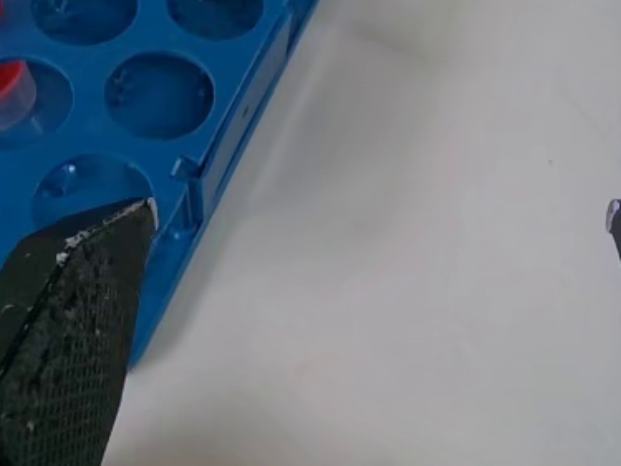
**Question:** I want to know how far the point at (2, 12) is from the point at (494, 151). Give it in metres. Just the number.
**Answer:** 0.158

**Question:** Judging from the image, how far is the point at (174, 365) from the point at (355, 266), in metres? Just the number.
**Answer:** 0.060

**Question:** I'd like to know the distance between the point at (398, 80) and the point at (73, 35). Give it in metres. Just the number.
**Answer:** 0.111

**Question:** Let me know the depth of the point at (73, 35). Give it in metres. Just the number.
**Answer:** 0.176

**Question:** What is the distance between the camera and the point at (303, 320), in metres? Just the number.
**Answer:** 0.194

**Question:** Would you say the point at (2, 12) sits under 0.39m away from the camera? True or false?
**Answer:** true

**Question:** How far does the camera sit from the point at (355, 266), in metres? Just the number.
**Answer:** 0.202

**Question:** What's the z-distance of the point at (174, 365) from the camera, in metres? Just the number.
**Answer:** 0.185

